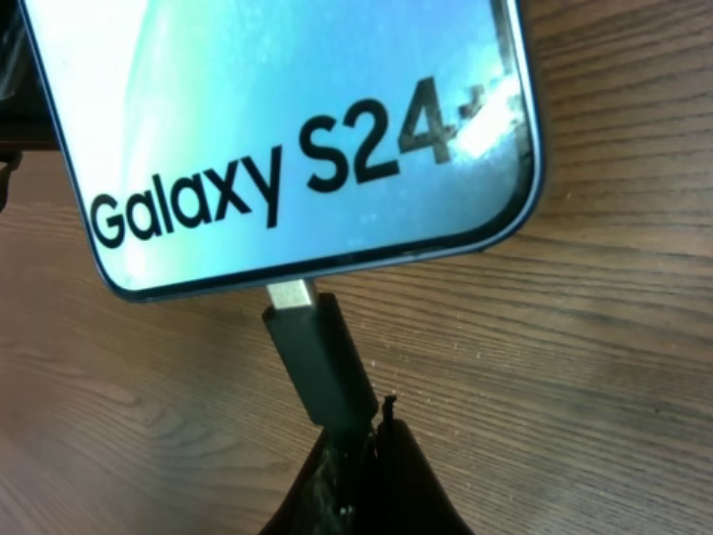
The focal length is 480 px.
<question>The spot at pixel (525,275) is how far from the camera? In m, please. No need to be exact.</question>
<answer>That's 0.23m.</answer>
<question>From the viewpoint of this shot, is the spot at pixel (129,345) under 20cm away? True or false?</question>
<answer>false</answer>
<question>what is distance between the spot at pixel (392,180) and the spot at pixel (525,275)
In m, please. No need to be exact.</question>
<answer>Estimated: 0.19m.</answer>
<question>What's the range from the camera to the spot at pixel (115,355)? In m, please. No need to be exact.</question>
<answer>Close to 0.45m.</answer>
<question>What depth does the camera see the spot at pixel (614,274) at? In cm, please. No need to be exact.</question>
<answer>Roughly 20cm from the viewpoint.</answer>
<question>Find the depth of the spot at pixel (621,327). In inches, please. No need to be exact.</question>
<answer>Approximately 8in.</answer>
